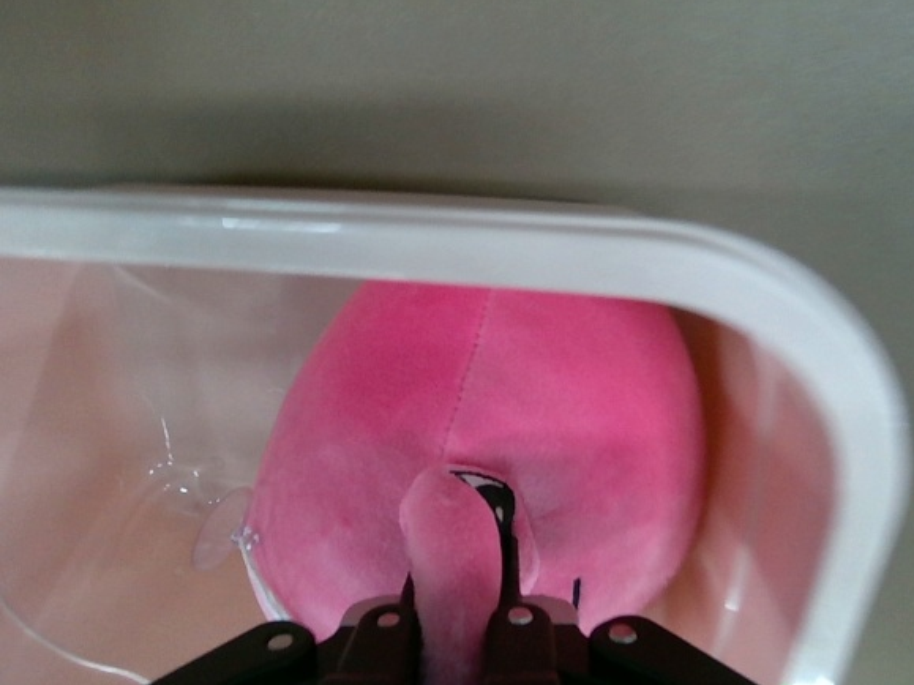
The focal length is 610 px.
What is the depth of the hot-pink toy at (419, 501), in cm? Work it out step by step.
True size ≈ 13.2 cm
Edges: (255, 490), (696, 522)
Apparent size = √((696 - 255)² + (522 - 490)²) = 442 px
Distance from the camera = focal length × true size / apparent size = 610 × 13.2 / 442 = 18.2 cm
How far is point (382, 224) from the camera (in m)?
0.123
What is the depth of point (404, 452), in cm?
15.5
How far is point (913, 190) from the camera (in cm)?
23.0
